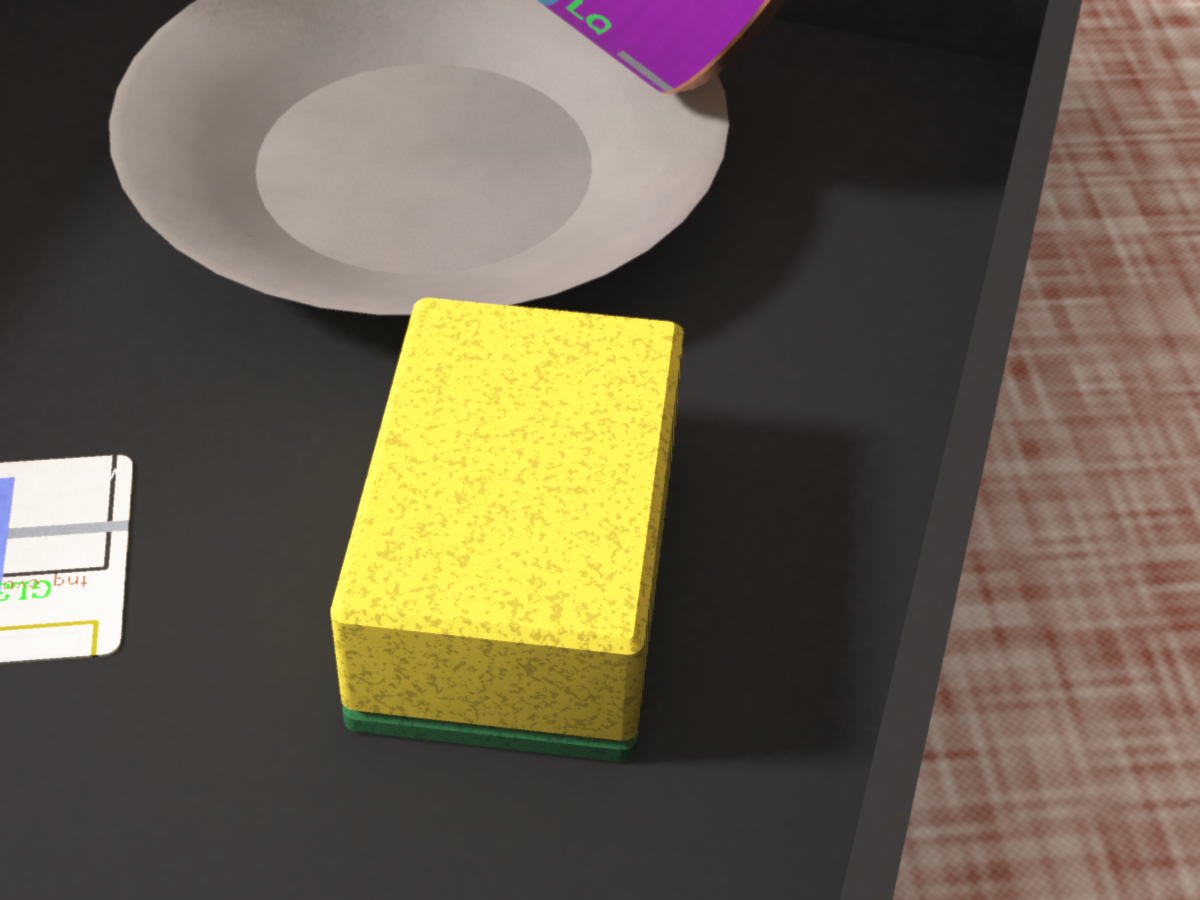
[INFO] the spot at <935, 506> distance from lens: 31.3 centimeters
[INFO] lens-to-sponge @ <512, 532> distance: 35.3 centimeters
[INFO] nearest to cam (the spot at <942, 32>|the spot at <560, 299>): the spot at <560, 299>
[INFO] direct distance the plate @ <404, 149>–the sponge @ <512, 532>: 16.2 centimeters
